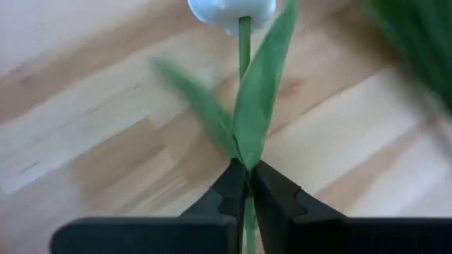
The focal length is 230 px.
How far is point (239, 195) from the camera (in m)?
0.070
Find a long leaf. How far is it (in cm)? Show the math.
Position in the image: (256, 97)
Edges: (243, 77), (278, 86)
Size in the image = √((278 - 243)² + (86 - 77)²) = 36 px
Real size ≈ 1.6 cm
Depth = focal length · real size / size in the image = 230 · 1.6 / 36 = 10.2 cm
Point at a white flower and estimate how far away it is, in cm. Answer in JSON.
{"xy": [219, 13], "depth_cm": 9.4}
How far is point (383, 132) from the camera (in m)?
0.143
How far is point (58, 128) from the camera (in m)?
0.105
